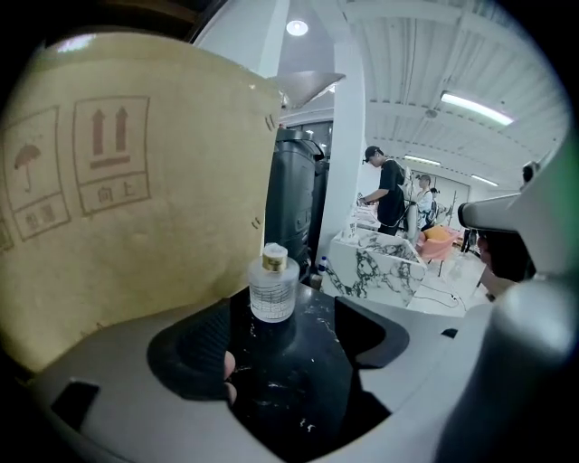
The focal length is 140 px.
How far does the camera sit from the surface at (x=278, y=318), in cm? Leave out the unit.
16.2
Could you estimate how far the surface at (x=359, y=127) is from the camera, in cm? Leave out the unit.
84.5
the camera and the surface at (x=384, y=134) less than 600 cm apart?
yes
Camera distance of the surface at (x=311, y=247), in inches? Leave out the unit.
54.0
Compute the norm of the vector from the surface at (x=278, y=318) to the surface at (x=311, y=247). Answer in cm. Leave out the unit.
123.5
